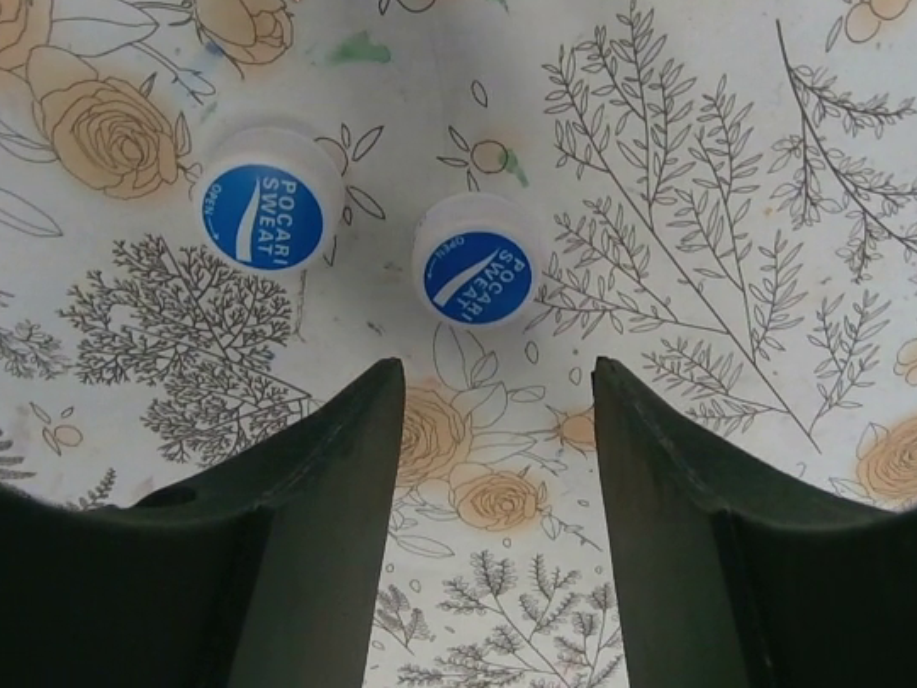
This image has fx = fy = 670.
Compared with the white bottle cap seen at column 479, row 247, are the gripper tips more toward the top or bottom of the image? The gripper tips are nearer the bottom of the image than the white bottle cap seen at column 479, row 247.
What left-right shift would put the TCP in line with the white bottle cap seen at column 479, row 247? Maybe 0.004 m left.
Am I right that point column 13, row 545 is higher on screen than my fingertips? No.
